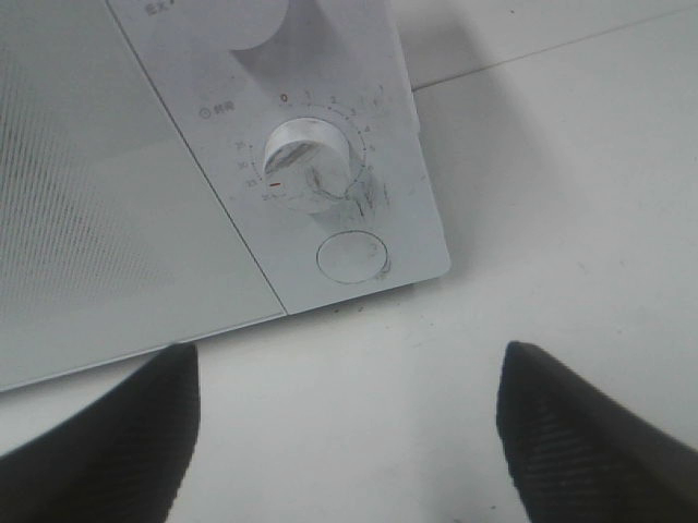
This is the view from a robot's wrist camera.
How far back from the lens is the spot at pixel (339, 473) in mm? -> around 238mm
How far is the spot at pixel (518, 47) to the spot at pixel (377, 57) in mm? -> around 342mm
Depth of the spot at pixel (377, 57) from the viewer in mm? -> around 208mm
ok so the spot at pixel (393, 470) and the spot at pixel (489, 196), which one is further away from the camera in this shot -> the spot at pixel (489, 196)
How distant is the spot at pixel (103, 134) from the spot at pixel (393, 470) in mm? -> around 184mm
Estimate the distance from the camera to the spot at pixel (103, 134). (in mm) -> around 225mm
